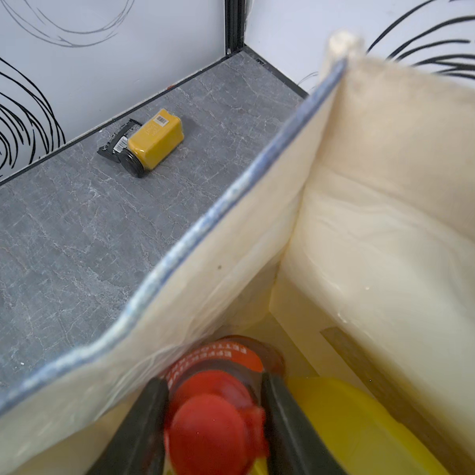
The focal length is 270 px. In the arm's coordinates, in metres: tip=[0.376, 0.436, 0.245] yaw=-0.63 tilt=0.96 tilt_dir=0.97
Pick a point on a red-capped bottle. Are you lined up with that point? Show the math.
Red-capped bottle: at (211, 428)
Spot straight below the gripper: (214, 388)
Offset right in the picture: about 0.000 m
Offset up in the picture: about -0.009 m
Picture right, in the arm's axes = (cos(yaw), sin(yaw)) = (cos(-0.63), sin(-0.63)) = (0.808, -0.589)
Picture up, in the arm's axes = (-sin(yaw), cos(yaw)) = (0.589, 0.808)
Move = offset right * picture right + offset up * picture up = 0.000 * (0.808, -0.589) + (-0.009) * (0.589, 0.808) = (-0.005, -0.007) m
Goal = tip + move = (0.376, 0.436) + (-0.005, -0.007) = (0.371, 0.429) m
Length of the move = sqrt((-0.005)^2 + (-0.007)^2) = 0.009 m
Lined up (within 0.02 m)? 0.009 < 0.02, so yes
